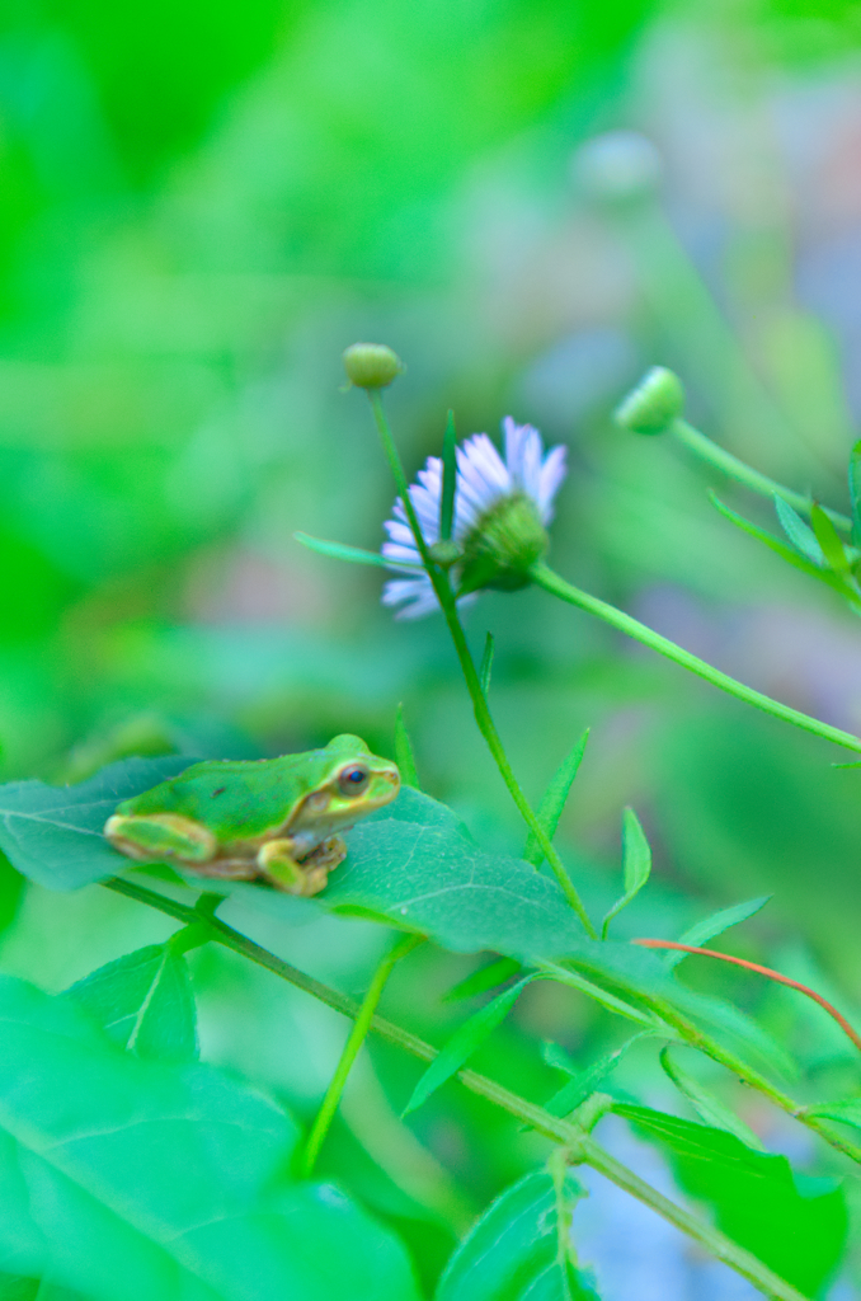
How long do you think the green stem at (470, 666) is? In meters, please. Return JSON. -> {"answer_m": 0.045}
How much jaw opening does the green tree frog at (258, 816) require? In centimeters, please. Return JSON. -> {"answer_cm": 1.2}
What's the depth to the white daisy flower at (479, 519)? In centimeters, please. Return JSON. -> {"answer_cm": 11.9}
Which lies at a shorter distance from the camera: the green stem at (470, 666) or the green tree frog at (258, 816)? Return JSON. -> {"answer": "green stem"}
